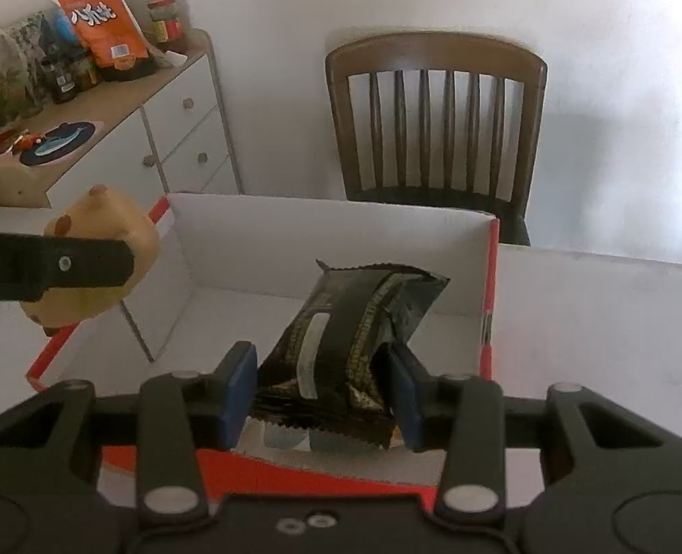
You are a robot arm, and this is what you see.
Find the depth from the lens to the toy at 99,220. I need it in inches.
7.8
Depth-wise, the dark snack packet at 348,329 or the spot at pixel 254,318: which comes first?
dark snack packet at 348,329
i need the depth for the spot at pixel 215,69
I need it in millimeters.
1105
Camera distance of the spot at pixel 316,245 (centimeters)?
41.3
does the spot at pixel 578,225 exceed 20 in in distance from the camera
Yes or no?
yes
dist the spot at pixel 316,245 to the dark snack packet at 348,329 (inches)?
10.9
